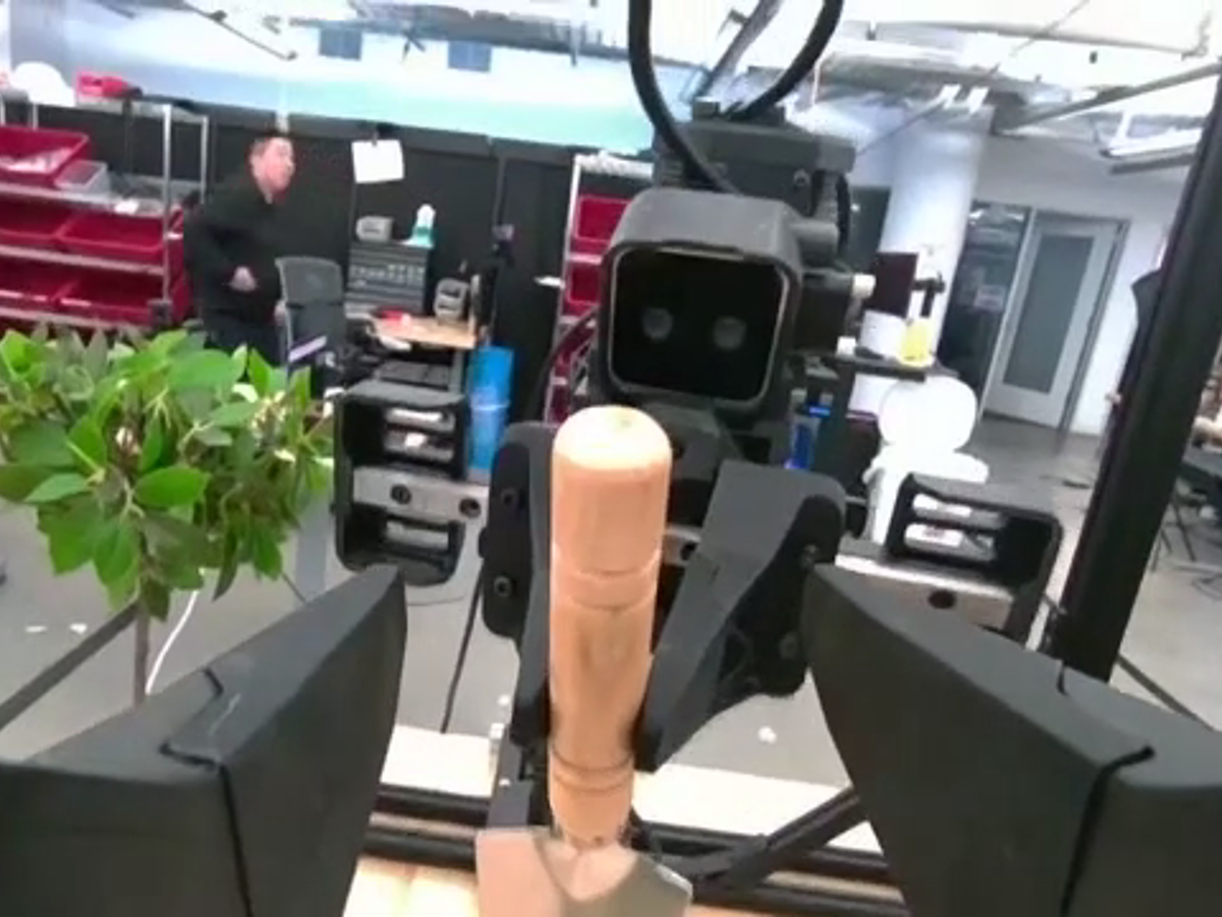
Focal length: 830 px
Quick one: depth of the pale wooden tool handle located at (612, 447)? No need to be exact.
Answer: approximately 4 in
